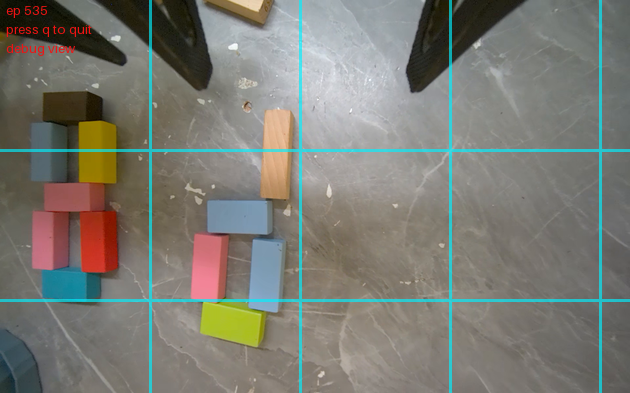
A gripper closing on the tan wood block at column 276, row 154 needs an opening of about 2.7 centimeters.
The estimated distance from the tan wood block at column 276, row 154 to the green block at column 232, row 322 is 15.4 centimeters.
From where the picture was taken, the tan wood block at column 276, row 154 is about 19.9 centimeters away.
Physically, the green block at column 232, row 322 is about 6.3 centimeters in length.
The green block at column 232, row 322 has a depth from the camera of 20.7 centimeters.
